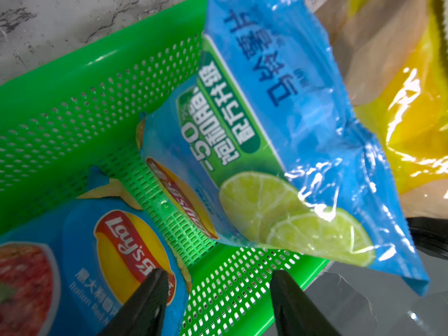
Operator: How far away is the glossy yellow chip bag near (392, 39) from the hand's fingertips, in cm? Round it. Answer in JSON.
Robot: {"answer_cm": 13}
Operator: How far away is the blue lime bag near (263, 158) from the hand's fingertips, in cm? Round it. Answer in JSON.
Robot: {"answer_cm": 6}
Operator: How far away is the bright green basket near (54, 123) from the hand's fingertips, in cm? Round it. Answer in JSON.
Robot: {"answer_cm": 16}
